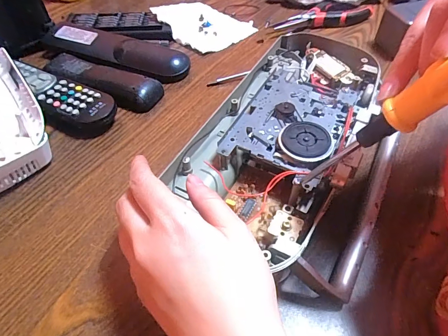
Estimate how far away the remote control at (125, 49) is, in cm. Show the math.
Edges: (48, 32), (189, 71)
Physical span across the line of sight ~ 18.6 cm
Span in pixels = sqrt((189 - 48)**2 + (71 - 32)**2) = 146 px
Focal length ~ 330 px
Distance from the camera = focal length * physical span / span in pixels = 330 * 18.6 / 146 = 42.0 cm
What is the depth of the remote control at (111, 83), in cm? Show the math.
Edges: (47, 63), (159, 100)
Physical span across the line of sight ~ 13.9 cm
Span in pixels = sqrt((159 - 47)**2 + (100 - 63)**2) = 118 px
Distance from the camera = focal length * physical span / span in pixels = 330 * 13.9 / 118 = 38.9 cm
